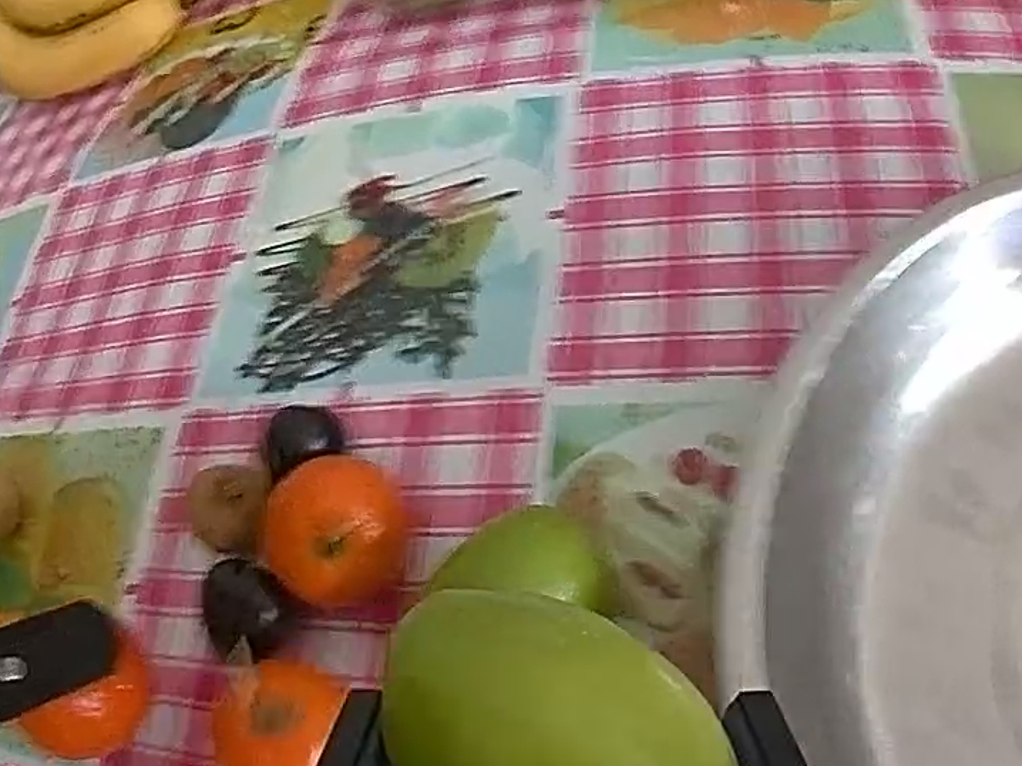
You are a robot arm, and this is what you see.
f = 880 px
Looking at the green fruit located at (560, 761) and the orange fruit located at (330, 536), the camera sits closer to the green fruit.
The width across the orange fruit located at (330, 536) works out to 3.6 cm.
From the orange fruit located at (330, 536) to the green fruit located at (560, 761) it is 12.5 cm.
